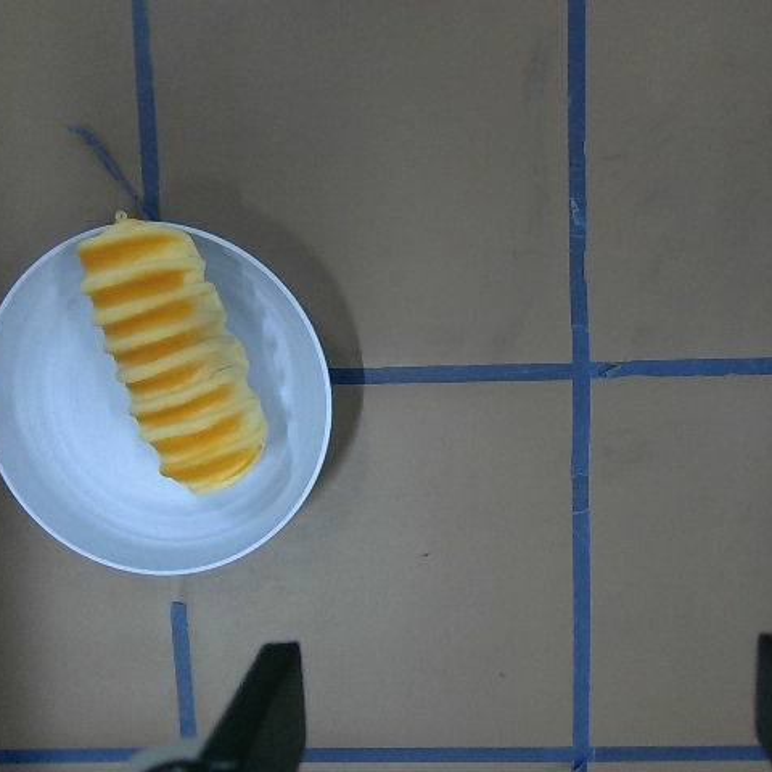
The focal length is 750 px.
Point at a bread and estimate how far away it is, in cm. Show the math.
Location: (168, 357)
Edges: (124, 221), (229, 485)
Size in the image = sqrt((229 - 124)^2 + (485 - 221)^2) = 284 px
Physical size: about 14.9 cm
Distance from the camera = focal length * physical size / size in the image = 750 * 14.9 / 284 = 39.3 cm
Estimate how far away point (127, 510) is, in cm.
44.7
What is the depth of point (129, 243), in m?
0.38
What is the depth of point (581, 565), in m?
0.45
